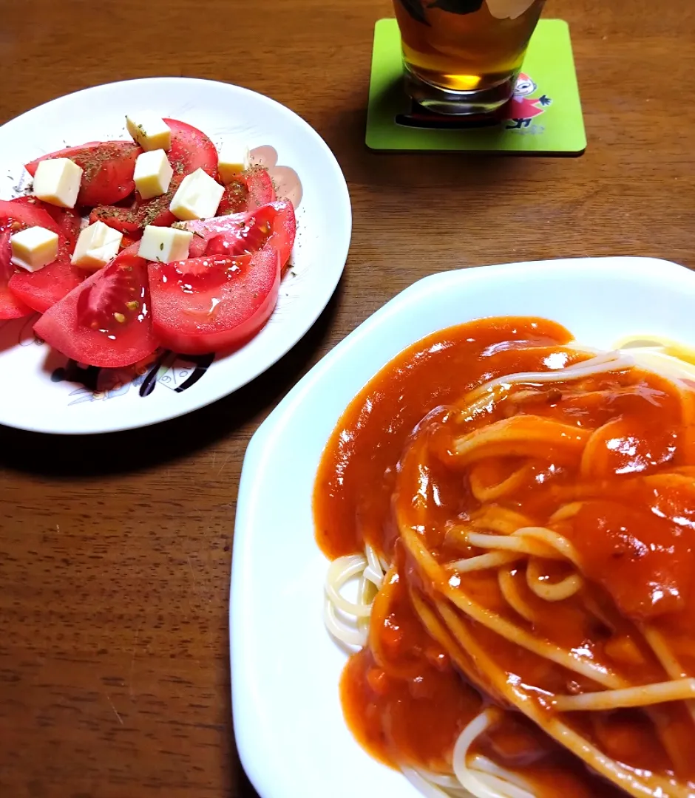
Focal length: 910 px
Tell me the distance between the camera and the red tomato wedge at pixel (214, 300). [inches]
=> 14.0 inches
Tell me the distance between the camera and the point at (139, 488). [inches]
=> 13.4 inches
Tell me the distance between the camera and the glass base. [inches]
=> 16.6 inches
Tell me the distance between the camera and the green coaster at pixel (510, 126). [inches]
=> 16.7 inches
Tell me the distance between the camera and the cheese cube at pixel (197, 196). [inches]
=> 15.3 inches
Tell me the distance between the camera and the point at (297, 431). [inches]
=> 12.0 inches
